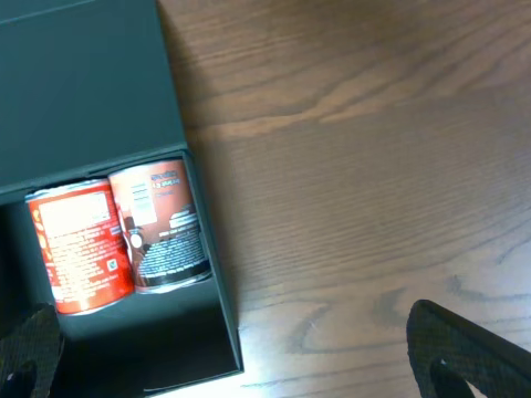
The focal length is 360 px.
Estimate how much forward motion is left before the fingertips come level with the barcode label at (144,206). Approximately 17.9 cm
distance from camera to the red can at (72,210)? Approximately 27.9 cm
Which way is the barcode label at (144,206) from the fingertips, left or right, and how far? 6.6 cm to the left
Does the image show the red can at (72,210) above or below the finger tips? Above
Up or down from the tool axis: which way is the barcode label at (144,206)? Down
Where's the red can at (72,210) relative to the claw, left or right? Left
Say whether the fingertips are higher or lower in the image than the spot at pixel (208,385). Higher
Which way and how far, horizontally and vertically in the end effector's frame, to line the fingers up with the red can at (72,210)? 12.2 cm to the left, then 5.4 cm down
